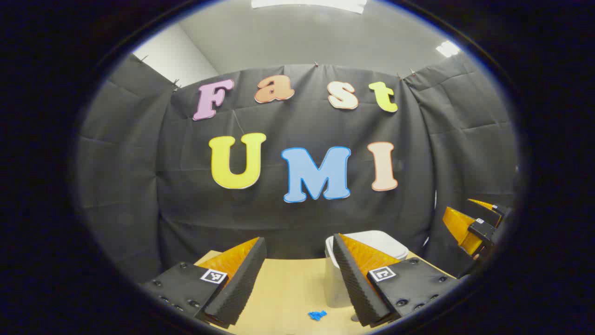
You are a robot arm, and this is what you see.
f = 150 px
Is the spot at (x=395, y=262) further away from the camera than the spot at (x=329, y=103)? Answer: no
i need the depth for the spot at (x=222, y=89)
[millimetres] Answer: 859 millimetres
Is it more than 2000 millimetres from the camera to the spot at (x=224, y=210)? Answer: no
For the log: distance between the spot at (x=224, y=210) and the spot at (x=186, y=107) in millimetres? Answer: 953 millimetres
